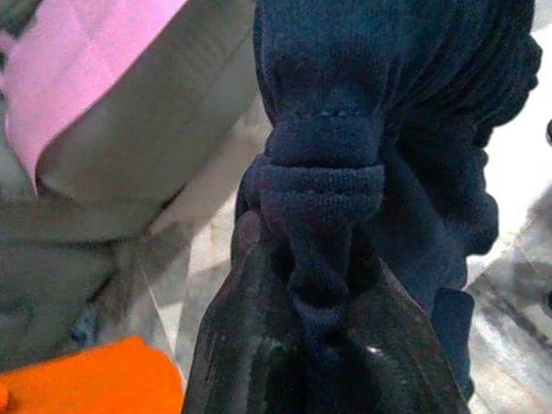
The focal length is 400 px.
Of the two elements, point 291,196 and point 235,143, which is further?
point 235,143

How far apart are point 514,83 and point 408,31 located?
0.069 meters

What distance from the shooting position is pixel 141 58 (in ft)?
2.177

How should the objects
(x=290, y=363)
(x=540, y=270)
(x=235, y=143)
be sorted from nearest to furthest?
(x=290, y=363) → (x=540, y=270) → (x=235, y=143)

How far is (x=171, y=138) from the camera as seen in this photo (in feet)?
2.740

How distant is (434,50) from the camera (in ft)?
0.262

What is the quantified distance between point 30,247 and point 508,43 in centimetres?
98.2

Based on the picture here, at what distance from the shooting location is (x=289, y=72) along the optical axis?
0.204 feet

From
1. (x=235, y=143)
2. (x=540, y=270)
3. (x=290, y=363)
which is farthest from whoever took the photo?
(x=235, y=143)

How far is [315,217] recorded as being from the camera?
0.199ft

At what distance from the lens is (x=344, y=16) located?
0.198ft

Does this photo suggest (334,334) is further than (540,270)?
No

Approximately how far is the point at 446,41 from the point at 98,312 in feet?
4.180

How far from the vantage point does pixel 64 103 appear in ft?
2.299

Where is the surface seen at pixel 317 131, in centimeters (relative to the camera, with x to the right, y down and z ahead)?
(0.6, -1.2, 6.2)

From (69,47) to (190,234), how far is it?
0.499 meters

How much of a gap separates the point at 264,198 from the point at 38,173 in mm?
786

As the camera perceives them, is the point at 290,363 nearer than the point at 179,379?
Yes

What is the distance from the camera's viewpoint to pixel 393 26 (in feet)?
0.212

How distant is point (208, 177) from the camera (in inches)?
40.07

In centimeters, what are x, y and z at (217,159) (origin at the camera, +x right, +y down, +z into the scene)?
(-15.3, -12.4, 101.2)

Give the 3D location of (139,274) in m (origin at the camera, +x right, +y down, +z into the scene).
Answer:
(-0.386, 0.189, 1.099)
